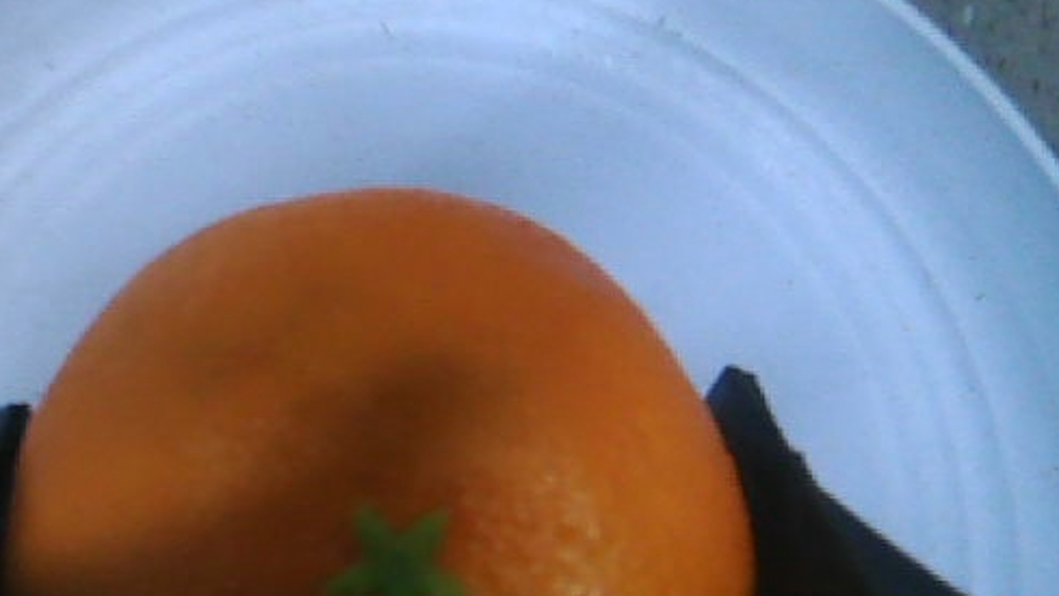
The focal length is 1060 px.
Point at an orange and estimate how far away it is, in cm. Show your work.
Position in the image: (345, 378)
Opposite edges: (14, 511), (743, 511)
Span in pixels = 743 - 14 = 729 px
Real span ~ 6.4 cm
Depth = focal length * real span / span in pixels = 1060 * 6.4 / 729 = 9.3 cm
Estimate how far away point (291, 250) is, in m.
0.095
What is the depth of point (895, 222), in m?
0.186
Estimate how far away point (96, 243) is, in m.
0.182
